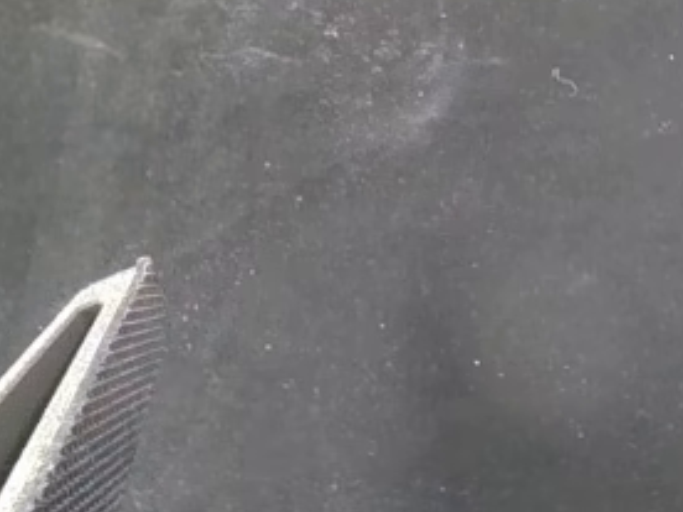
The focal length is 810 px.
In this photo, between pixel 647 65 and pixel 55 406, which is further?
pixel 647 65

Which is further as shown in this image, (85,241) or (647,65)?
(647,65)

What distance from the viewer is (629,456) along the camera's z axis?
7.68 inches

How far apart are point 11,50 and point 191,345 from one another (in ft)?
0.389

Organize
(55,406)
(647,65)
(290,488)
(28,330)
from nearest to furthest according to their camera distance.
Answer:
(55,406), (290,488), (28,330), (647,65)

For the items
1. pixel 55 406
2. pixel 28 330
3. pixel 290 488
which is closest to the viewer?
pixel 55 406

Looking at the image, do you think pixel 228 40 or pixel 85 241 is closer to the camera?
pixel 85 241

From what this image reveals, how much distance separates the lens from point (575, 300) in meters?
0.216

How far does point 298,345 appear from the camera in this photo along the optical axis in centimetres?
21.3

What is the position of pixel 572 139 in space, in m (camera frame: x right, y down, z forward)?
(0.069, -0.034, 0.241)

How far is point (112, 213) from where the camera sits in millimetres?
235

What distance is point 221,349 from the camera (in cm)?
21.3

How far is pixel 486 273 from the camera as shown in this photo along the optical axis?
0.221 meters

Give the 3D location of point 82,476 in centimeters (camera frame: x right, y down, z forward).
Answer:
(-3.2, 2.8, 10.0)

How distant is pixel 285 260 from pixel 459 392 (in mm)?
60

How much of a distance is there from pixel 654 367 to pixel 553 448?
0.118 ft

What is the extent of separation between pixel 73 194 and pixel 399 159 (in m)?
0.094

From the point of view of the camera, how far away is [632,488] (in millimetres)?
191

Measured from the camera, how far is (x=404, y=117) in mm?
247

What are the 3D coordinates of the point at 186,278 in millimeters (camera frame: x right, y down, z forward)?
(-42, 7, 224)

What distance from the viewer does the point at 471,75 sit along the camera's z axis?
254mm

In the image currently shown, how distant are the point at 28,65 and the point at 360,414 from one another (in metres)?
0.153

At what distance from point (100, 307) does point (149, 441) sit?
0.094 m
